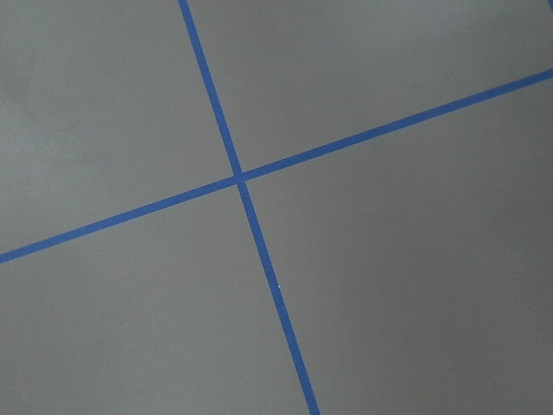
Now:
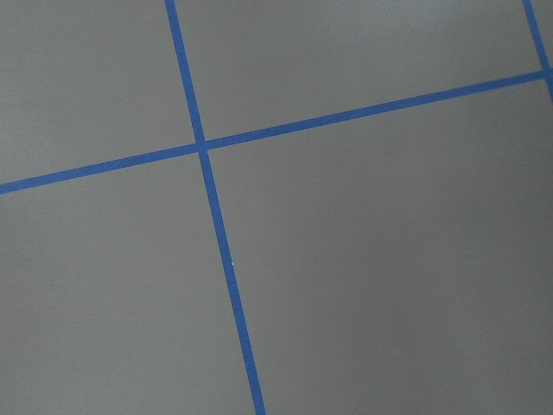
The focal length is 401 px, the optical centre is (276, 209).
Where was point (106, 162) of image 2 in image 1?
[155, 203]
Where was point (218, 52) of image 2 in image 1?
[246, 88]
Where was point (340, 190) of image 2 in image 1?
[376, 206]
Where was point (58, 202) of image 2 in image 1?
[116, 243]
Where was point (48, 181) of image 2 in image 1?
[107, 225]
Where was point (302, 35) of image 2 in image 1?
[324, 60]
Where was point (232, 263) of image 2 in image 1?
[279, 285]
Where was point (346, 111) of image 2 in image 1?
[374, 128]
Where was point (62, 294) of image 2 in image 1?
[127, 327]
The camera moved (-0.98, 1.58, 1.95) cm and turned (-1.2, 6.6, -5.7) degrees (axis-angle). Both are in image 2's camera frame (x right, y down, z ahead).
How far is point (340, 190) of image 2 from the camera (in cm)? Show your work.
Match in image 1: (376, 206)
Lens distortion: small
With the camera's turn undone = (376, 206) rotated by (1.2, -6.6, 5.7) degrees = (328, 205)
Shift in y = 205 - 190 = 15 px
Pixels from centre = 205 - 209 = -4 px
Depth = (focal length * move down - pixels from centre * move ahead) / shift = (401 * 1.58 - (-4) * 1.95) / 15 = (633.58 - (-7.8)) / 15 = 641.38 / 15 = 42.8 cm
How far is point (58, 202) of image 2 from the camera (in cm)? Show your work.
Match in image 1: (116, 243)
Lens distortion: small
With the camera's turn undone = (116, 243) rotated by (1.2, -6.6, 5.7) degrees = (58, 217)
Shift in y = 217 - 202 = 15 px
Pixels from centre = 217 - 209 = 8 px
Depth = (focal length * move down - pixels from centre * move ahead) / shift = (401 * 1.58 - 8 * 1.95) / 15 = (633.58 - 15.6) / 15 = 617.98 / 15 = 41.2 cm
